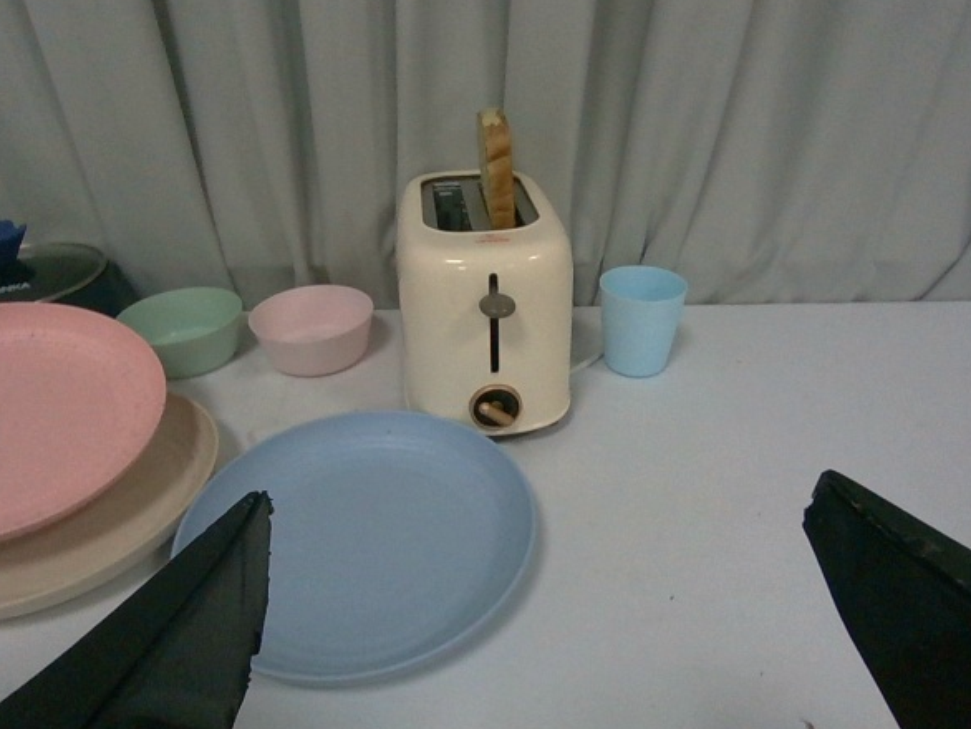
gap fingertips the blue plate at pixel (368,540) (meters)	0.361
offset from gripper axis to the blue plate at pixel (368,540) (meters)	left 0.069, down 0.261
